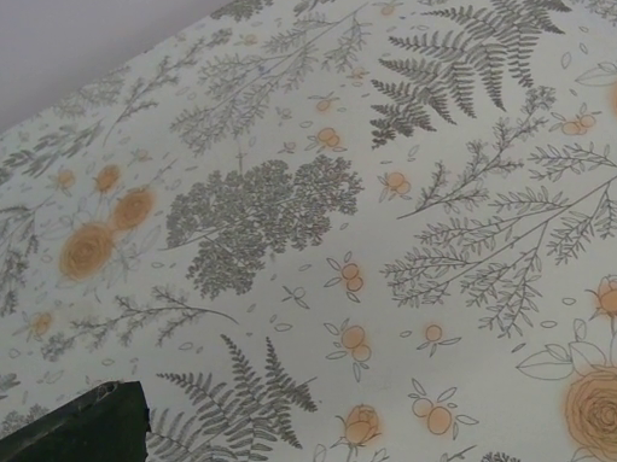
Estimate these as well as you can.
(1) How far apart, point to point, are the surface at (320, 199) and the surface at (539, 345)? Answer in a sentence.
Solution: It comes to 0.150m.
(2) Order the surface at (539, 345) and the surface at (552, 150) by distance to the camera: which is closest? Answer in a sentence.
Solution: It looks like the surface at (539, 345) is nearer.
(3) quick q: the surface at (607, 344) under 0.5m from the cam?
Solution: Yes.
